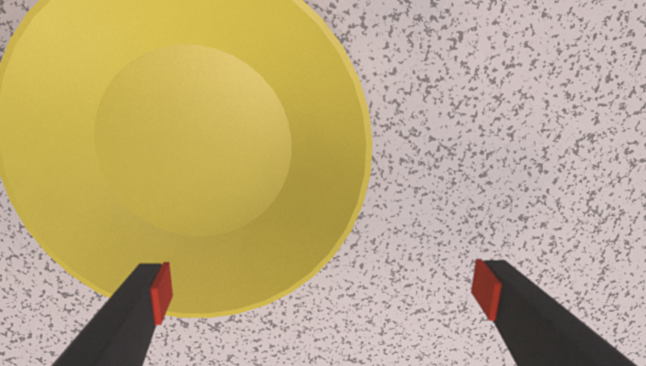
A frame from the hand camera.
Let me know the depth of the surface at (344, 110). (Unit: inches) It's roughly 8.9 inches from the lens.
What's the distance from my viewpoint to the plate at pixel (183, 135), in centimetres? Roughly 24.2 centimetres.
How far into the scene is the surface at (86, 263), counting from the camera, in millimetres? Looks like 242 millimetres.
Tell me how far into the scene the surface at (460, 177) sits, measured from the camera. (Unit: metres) 0.262 metres.
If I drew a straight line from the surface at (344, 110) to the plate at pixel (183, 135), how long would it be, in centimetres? Just about 8.3 centimetres.
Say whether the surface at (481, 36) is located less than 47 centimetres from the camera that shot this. yes
